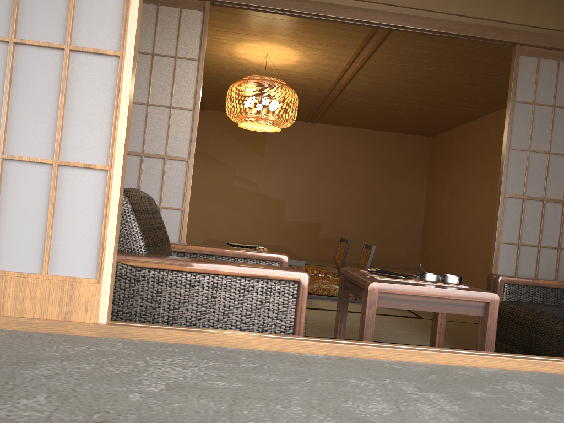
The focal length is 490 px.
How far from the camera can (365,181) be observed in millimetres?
9004

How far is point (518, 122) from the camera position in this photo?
12.7ft

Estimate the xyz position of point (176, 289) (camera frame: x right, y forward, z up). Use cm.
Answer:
(-37, 172, -24)

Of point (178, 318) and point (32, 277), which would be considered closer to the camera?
point (32, 277)

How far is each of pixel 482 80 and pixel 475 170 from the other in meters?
1.99

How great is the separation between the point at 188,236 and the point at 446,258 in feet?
14.6

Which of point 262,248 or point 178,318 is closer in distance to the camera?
point 178,318

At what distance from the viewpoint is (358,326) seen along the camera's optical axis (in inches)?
137

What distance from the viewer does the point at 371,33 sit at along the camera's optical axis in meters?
4.47

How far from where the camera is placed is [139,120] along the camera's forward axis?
2975 millimetres

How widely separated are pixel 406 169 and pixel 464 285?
7186mm

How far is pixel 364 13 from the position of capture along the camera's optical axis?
2.92 metres

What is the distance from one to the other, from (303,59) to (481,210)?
11.2 ft

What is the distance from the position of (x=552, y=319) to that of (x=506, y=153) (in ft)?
4.13

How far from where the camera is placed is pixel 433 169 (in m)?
8.88

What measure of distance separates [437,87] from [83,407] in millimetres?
5964

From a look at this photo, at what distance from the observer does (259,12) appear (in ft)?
14.2

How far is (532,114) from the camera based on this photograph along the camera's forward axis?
120 inches

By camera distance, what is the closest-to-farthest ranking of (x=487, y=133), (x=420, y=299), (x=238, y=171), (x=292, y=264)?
(x=420, y=299)
(x=292, y=264)
(x=487, y=133)
(x=238, y=171)

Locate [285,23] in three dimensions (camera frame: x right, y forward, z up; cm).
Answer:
(3, 452, 182)

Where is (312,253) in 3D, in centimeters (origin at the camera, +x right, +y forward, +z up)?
(55, 894, -58)

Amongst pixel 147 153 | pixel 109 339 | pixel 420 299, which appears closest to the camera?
pixel 109 339

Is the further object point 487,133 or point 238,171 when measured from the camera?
point 238,171
